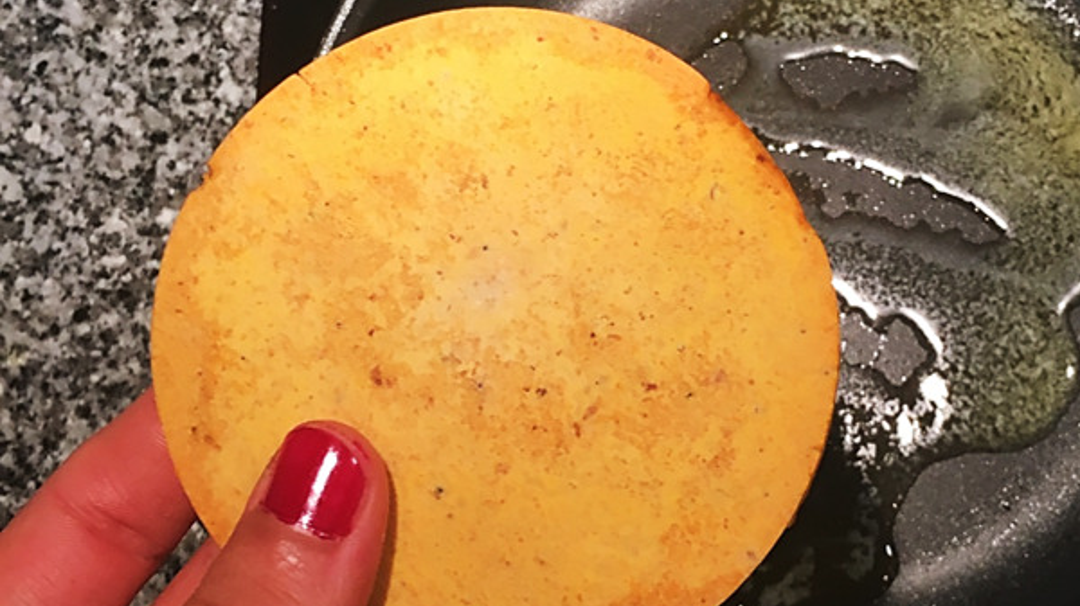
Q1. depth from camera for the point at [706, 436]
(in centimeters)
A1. 25.2cm

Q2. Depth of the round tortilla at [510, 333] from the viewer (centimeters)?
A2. 25.4cm

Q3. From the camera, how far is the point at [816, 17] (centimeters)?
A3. 35.8cm

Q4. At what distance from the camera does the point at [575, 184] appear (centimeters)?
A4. 25.5cm

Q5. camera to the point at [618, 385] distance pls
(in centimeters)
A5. 25.2cm

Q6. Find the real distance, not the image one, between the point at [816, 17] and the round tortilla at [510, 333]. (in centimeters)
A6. 13.5cm

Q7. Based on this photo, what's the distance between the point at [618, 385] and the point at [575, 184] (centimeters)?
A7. 3.1cm

